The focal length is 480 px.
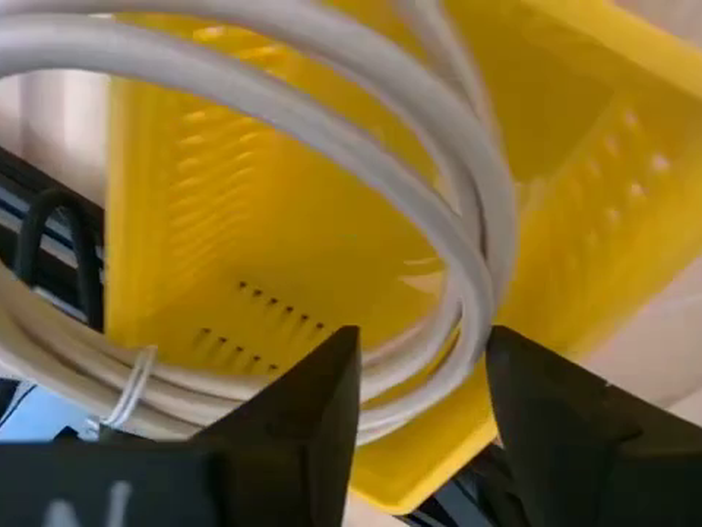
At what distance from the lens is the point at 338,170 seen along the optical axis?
0.168 metres

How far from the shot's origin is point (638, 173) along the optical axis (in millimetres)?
108

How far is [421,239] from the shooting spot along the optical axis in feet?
0.565

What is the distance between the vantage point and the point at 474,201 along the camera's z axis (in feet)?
0.283

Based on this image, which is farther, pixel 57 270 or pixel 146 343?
pixel 57 270

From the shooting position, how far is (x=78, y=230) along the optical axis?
0.221 meters

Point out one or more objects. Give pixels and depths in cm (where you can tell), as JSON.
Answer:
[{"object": "yellow basket", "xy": [600, 161], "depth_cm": 12.6}, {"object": "white coiled cable", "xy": [205, 191]}]

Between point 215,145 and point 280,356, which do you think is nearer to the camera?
point 215,145

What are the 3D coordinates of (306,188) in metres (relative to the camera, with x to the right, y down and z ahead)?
(-0.016, -0.028, 0.176)

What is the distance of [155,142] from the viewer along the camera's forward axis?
0.397 ft

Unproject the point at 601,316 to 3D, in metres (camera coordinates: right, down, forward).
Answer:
(0.058, 0.012, 0.105)

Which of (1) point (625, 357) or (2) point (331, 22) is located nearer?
(2) point (331, 22)

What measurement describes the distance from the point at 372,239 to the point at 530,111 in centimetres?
7.1

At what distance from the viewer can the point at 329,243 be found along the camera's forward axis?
18.6 cm

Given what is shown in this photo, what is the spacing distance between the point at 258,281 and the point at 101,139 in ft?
0.314

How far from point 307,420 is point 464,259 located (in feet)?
0.137

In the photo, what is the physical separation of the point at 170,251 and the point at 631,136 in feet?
0.447

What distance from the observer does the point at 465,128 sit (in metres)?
0.077
